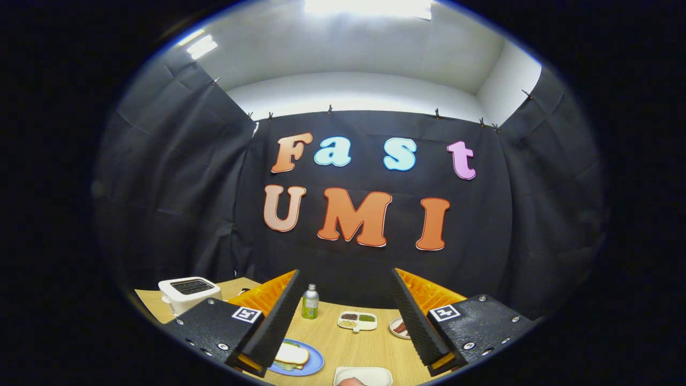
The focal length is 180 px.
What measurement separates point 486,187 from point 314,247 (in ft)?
3.545

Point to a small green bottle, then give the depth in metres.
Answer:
(310, 302), 0.543 metres

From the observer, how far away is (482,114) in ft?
3.730

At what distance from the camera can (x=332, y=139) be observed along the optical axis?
1.112 m

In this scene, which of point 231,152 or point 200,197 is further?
point 231,152

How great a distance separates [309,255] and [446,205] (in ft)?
2.647

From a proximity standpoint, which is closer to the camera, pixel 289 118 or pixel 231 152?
pixel 231 152

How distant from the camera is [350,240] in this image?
2.915ft

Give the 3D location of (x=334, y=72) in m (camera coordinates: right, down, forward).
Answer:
(-0.149, -1.610, 1.433)

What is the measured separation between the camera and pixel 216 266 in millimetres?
859

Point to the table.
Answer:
(353, 343)

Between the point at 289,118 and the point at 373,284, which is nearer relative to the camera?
the point at 373,284

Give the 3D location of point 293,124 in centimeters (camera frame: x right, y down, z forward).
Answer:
(-42.8, -68.8, 123.9)

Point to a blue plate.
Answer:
(310,364)

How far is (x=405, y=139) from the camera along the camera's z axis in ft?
3.259

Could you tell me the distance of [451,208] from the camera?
824mm

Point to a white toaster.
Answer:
(188,294)

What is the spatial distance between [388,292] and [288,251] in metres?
0.621

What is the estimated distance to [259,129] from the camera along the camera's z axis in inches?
51.27

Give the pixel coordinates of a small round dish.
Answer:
[399,327]

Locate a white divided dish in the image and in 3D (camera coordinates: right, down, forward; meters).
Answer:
[357,320], at (0.038, 0.556, 0.546)

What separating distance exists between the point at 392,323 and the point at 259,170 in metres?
1.323

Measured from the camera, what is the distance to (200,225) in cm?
82.1
